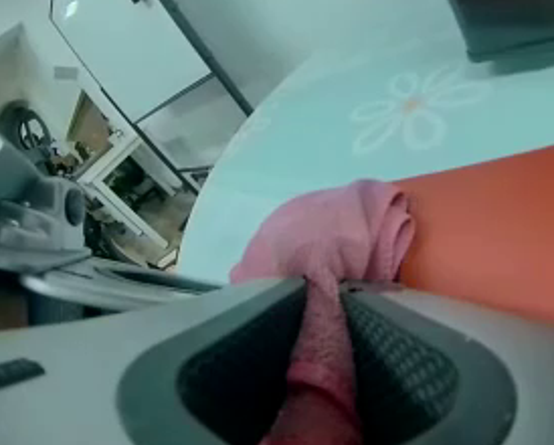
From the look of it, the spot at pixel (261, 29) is 103 cm from the camera.
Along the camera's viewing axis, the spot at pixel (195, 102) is 173 cm out.
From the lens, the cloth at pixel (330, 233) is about 13 cm away.
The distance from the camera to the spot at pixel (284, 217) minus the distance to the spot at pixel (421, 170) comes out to -6 cm.
